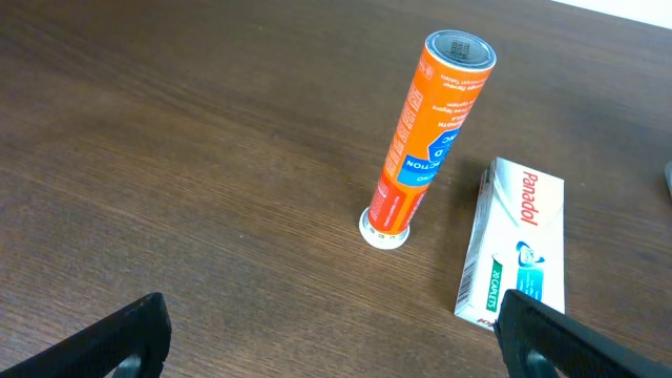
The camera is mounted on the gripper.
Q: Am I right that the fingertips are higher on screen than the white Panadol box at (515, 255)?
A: no
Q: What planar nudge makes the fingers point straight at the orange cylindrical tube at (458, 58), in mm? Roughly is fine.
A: 47mm right and 60mm up
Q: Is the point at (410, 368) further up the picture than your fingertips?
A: no
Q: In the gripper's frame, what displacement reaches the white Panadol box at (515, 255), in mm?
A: 109mm right, 54mm down and 97mm forward
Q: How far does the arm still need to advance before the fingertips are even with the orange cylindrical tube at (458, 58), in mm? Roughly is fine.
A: 69mm
